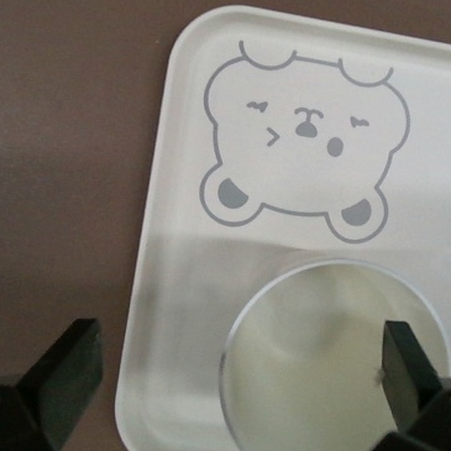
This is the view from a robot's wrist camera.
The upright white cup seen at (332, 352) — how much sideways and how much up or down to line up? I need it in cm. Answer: 4.0 right, 3.5 down
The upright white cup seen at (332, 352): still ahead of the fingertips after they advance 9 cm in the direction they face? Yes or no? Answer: No.
